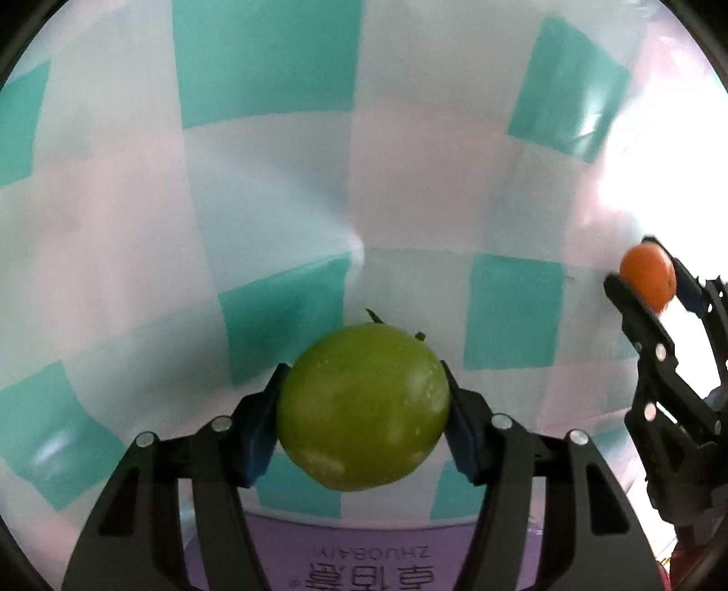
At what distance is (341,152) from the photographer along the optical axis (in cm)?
12.9

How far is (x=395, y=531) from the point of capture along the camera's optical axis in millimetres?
162

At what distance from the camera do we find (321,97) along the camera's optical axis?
0.402ft

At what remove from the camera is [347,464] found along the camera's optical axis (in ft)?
0.252

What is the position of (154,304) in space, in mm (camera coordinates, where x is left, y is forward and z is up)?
(135, 145, -3)

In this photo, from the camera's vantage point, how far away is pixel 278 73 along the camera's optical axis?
12.0 centimetres

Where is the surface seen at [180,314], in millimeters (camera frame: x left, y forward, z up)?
(112, 146, -9)

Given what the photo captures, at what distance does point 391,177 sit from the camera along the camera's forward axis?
13.0 centimetres

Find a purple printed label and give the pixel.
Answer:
(369,559)

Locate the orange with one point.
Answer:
(649, 277)

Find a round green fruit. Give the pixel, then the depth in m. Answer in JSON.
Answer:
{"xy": [364, 405], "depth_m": 0.078}

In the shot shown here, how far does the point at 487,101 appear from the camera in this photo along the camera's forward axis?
0.382 feet

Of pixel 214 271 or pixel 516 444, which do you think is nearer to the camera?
pixel 516 444

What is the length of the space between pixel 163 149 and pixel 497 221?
8.25 inches

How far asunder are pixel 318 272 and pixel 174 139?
0.136m

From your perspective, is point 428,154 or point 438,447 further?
point 438,447

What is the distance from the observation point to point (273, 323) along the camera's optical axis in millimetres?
145

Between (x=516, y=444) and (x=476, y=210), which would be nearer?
(x=516, y=444)

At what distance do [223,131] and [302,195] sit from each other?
0.070 metres

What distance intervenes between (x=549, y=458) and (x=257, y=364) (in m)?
0.147
